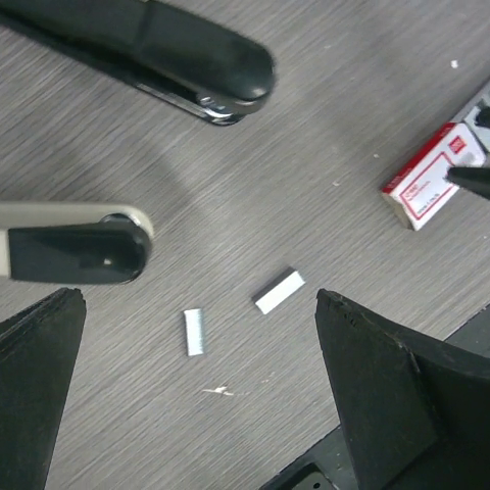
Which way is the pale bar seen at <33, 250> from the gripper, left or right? left
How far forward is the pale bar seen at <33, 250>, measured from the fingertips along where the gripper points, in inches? 1.4 in
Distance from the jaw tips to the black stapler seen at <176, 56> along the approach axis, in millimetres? 88 mm
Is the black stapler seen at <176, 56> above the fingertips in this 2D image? yes
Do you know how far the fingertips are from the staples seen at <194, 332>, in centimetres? 12.8 cm
